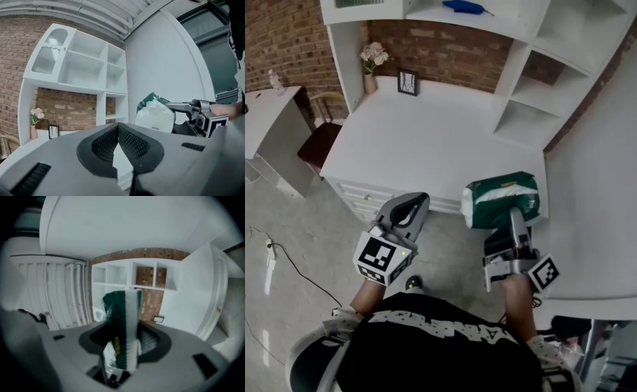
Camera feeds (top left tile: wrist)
From where this photo was taken, how far away is the pack located at <155, 113>, in centimetres? 14.8 centimeters
how much farther is pixel <180, 95> compared to pixel <157, 115>
Answer in centimetres. 53.2 centimeters
need distance pixel <89, 66> to the pack located at <155, 113>
Answer in centimetres. 87.0 centimeters
is pixel <89, 66> more distant from the lens than pixel <134, 75>
Write 1 for yes and 0 for no. 0
Pixel <88, 98> is how far from the camera, in centimetres? 84.5 centimeters
Work out how far pixel <157, 115> is from pixel <134, 75>. Answer in centimetres. 115.9 centimeters
Work out how far pixel <180, 95> is from pixel <65, 95>. Answer in centimetres. 128.5 centimeters
